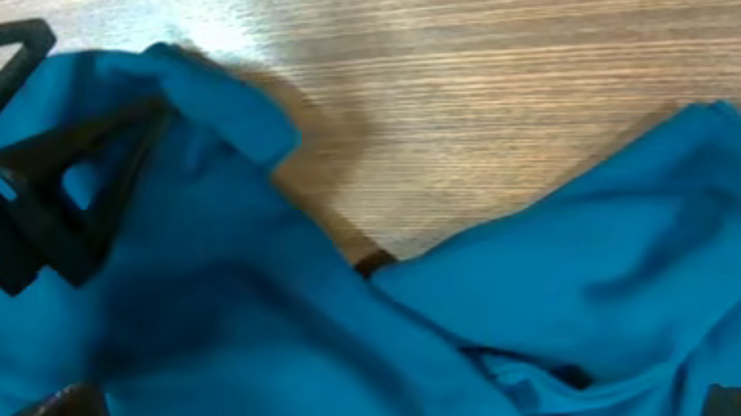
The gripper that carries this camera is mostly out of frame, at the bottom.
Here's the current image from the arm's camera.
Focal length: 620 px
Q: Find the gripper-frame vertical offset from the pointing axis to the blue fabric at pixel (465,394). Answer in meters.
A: It's 0.137 m down in the gripper's frame.
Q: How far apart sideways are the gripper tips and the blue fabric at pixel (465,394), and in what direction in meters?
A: Something like 0.021 m right.
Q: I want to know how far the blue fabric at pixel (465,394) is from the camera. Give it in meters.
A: It's about 0.289 m away.
